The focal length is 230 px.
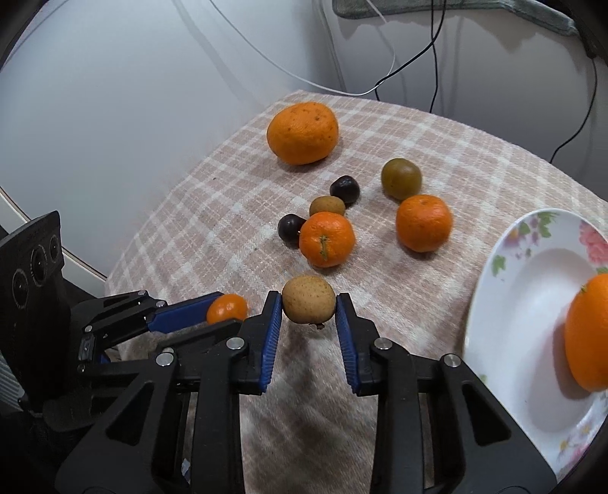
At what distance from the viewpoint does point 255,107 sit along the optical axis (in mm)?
350

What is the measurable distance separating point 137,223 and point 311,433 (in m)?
0.353

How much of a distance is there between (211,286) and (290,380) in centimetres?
10.4

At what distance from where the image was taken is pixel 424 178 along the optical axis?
0.595 feet

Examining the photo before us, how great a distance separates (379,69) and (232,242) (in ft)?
1.422

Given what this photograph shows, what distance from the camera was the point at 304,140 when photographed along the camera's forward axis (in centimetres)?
20.0

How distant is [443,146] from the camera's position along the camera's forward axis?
19.3 cm

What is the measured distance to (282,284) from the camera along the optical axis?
6.54 inches

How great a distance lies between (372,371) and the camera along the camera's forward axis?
0.224 ft

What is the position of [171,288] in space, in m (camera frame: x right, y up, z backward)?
(-0.130, -0.047, -0.197)

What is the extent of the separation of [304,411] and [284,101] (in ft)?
1.368

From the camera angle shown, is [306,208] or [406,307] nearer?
[406,307]

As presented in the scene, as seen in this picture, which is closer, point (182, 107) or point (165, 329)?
point (165, 329)

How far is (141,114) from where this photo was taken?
22.6 cm

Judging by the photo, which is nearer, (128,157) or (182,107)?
(128,157)

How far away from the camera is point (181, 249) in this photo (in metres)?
0.223

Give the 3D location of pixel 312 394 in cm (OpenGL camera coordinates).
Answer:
(0.4, -9.2, -11.8)

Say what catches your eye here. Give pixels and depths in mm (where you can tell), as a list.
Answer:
- tan speckled fruit (309, 310): 108 mm
- big orange (302, 132): 197 mm
- dark fruit (291, 228): 173 mm
- flowered plate (532, 289)
- greenish fruit (401, 178): 160 mm
- stem (323, 251): 142 mm
